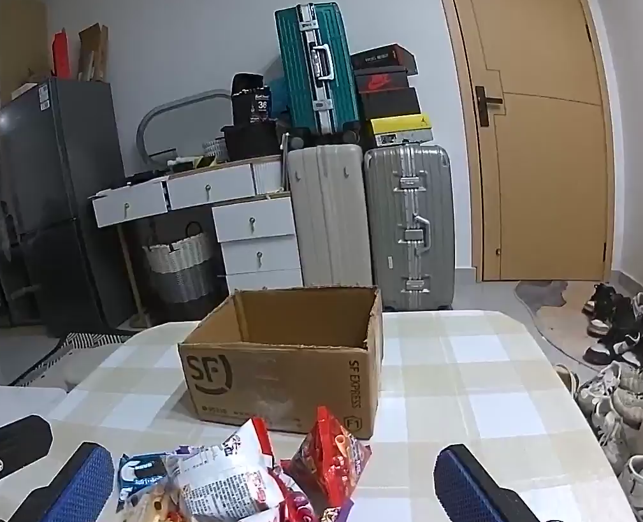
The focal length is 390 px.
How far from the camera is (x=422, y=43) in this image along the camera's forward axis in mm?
1803

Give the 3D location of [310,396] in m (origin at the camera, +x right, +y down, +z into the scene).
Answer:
(-0.009, 0.125, 0.347)

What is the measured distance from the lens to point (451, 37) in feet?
5.823

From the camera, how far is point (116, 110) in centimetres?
202.0

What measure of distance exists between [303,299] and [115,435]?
0.291 metres

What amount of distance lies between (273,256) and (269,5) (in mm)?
1416

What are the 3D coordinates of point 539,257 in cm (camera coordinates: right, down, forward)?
(126.6, -7.6, 202.8)

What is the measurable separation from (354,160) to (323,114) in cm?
23.6

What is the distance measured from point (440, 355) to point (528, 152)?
6.098ft

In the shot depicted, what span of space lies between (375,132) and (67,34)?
210.0 cm

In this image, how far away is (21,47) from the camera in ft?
5.478

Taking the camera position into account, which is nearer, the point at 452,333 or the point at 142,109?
the point at 452,333

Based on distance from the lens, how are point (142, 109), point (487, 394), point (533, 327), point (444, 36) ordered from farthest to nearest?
point (142, 109) > point (444, 36) > point (533, 327) > point (487, 394)

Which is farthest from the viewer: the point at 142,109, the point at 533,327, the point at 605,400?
the point at 142,109

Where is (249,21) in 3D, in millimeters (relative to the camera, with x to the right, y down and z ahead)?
(-338, -1342, 1843)

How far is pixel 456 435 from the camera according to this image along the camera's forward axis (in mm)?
347

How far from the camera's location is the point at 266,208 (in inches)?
63.95

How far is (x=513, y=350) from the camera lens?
0.496 meters

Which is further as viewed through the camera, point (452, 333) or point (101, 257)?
point (101, 257)

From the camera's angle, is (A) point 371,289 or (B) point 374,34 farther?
(B) point 374,34

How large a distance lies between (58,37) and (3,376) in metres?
2.022

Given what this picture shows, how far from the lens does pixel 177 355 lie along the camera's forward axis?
0.581 m

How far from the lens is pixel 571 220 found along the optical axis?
6.395ft
